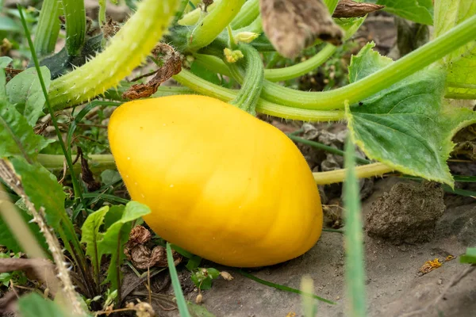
Along the viewing direction, how far away is the green leaf located at (119, 240), in inches? 20.9
What's the end-to-end length of the yellow squash located at (216, 179), in inches? 6.3
I'd like to know the width of the grass blade located at (284, 288). Measure in inches. 0.1
Set the gripper width for the yellow squash located at (216, 179): how wide is it, in inches? 3.9
width of the clod of soil located at (406, 213), in inches? 2.3
